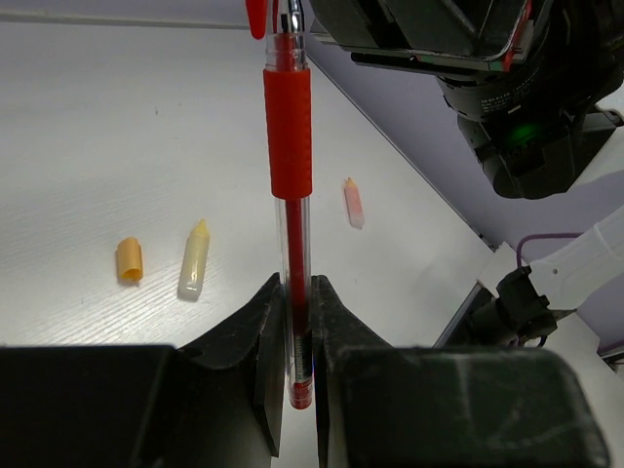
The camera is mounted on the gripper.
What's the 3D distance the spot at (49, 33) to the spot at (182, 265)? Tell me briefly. My estimate is 401 mm.
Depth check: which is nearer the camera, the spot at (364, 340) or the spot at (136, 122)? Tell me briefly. The spot at (364, 340), I think.
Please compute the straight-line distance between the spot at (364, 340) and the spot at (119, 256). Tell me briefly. ~369 mm
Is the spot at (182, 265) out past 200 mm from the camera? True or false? true
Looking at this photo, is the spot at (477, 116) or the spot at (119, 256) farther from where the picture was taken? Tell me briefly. That would be the spot at (119, 256).
